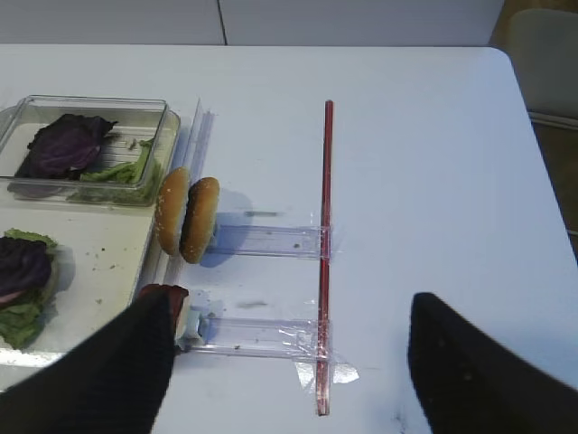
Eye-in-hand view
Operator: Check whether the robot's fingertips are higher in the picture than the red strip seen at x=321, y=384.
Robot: yes
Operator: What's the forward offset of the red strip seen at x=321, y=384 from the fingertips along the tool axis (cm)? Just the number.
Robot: 22.6
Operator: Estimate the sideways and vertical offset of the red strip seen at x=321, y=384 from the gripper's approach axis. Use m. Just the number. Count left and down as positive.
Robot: (-0.030, 0.238)
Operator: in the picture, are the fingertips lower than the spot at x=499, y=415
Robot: no
